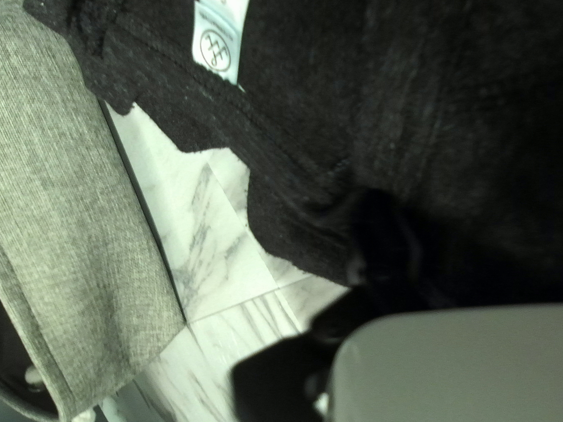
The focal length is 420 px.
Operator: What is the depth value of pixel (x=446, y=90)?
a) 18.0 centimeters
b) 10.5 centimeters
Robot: b) 10.5 centimeters
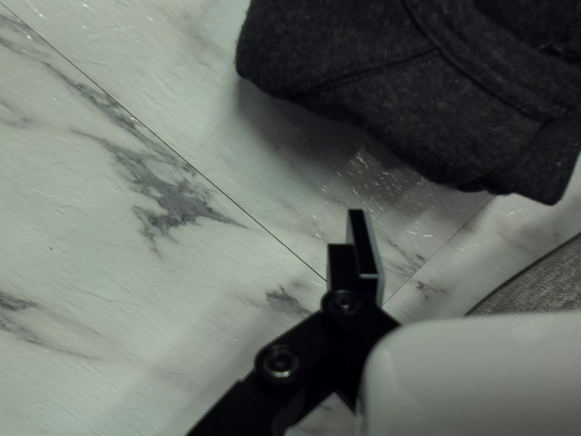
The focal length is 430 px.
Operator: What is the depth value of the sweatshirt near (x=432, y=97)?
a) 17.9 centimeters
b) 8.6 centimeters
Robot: a) 17.9 centimeters
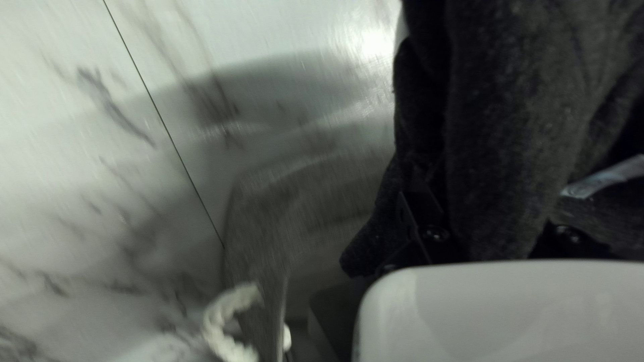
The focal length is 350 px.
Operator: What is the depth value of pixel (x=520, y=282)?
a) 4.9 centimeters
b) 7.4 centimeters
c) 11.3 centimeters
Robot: b) 7.4 centimeters
